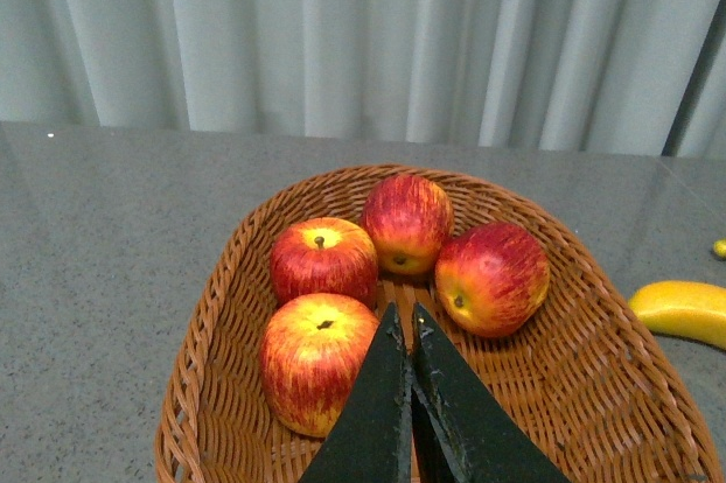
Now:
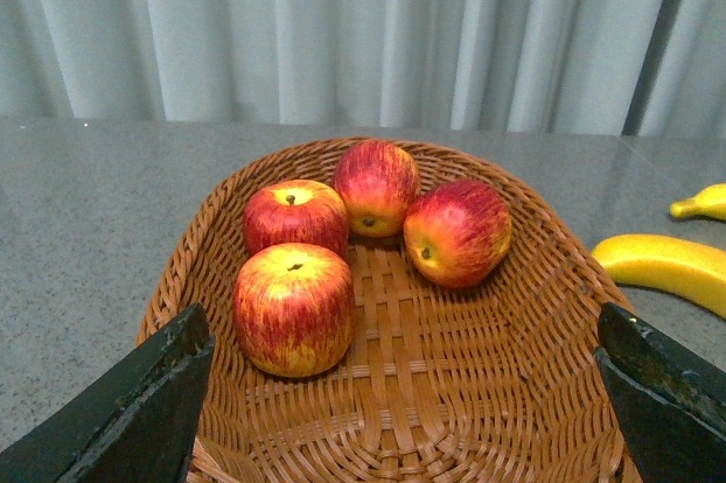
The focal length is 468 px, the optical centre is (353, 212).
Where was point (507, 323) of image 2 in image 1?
[541, 378]
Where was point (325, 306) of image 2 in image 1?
[356, 371]
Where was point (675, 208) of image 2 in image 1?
[720, 246]
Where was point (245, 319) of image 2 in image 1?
[273, 379]
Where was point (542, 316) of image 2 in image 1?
[581, 378]
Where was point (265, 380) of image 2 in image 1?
[291, 438]
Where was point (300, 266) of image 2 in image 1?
[330, 324]
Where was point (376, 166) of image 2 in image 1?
[410, 203]
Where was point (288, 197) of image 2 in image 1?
[317, 239]
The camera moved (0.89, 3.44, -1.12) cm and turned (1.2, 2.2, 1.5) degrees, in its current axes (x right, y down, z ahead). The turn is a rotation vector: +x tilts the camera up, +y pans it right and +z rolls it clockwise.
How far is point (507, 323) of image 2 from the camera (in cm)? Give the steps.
In image 1: (541, 378)
Lens distortion: small
Corrected for the turn = (541, 378) rotated by (-1.2, -2.2, -1.5) degrees = (526, 382)
Shift in y = 382 − 323 = 59 px
Pixels from centre = 382 − 212 = 170 px
Depth = (focal length × move down − pixels from centre × move ahead) ÷ shift = (468 × 3.44 − 170 × (-1.12)) ÷ 59 = (1609.92 − (-190.4)) ÷ 59 = 1800.32 ÷ 59 = 30.5 cm
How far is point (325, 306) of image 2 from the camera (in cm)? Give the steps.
In image 1: (356, 371)
Lens distortion: small
Corrected for the turn = (356, 371) rotated by (-1.2, -2.2, -1.5) degrees = (342, 382)
Shift in y = 382 − 306 = 76 px
Pixels from centre = 382 − 212 = 170 px
Depth = (focal length × move down − pixels from centre × move ahead) ÷ shift = (468 × 3.44 − 170 × (-1.12)) ÷ 76 = (1609.92 − (-190.4)) ÷ 76 = 1800.32 ÷ 76 = 23.7 cm
